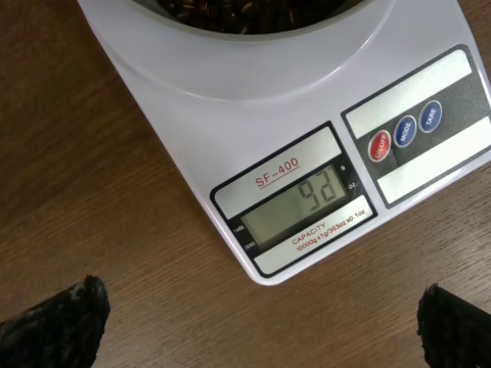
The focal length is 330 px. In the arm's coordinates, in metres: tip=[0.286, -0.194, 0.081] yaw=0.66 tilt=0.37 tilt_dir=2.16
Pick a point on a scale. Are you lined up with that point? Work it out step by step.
Scale: pixel (294, 199)
Where the gripper would land: (263, 239)
Error right in the picture ≈ 0.016 m
Error up in the picture ≈ 0.021 m
Picture right, in the arm's axes = (cos(yaw), sin(yaw)) = (cos(0.66), sin(0.66)) = (0.790, 0.613)
Picture up, in the arm's axes = (-sin(yaw), cos(yaw)) = (-0.613, 0.790)
Move = error right · picture right + error up · picture up = 0.016 · (0.790, 0.613) + 0.021 · (-0.613, 0.790) = (0.000, 0.026) m
Target = tip + move = (0.286, -0.194) + (0.000, 0.026) = (0.286, -0.168) m
Length of the move = √(0.000² + 0.026²) = 0.026 m
Lined up (within 0.02 m)? 0.026 ≥ 0.02, so no
